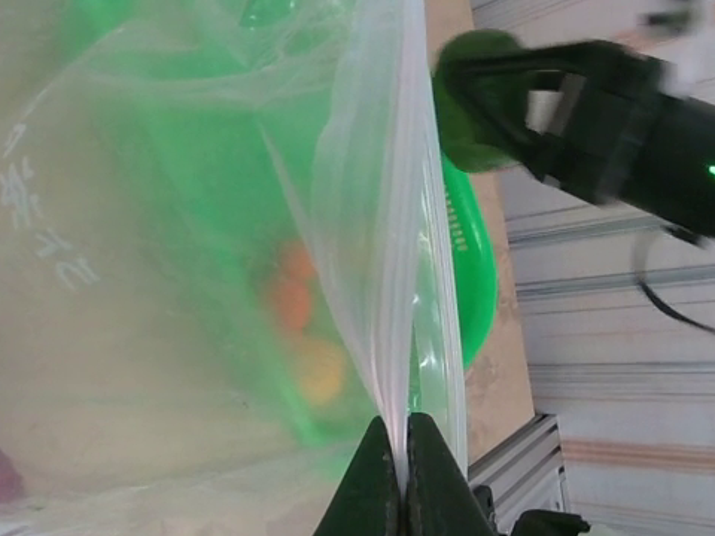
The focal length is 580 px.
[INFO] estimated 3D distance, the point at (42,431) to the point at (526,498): 578 mm
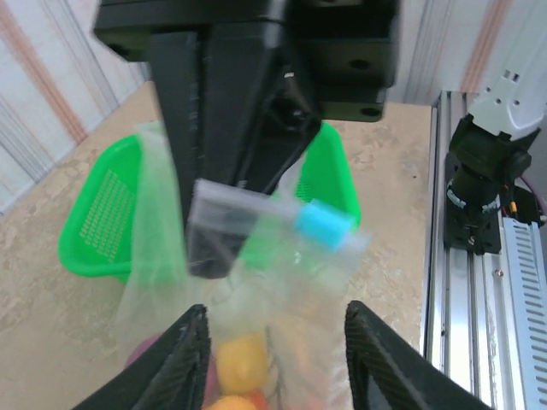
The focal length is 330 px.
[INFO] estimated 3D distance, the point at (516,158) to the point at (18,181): 821 mm
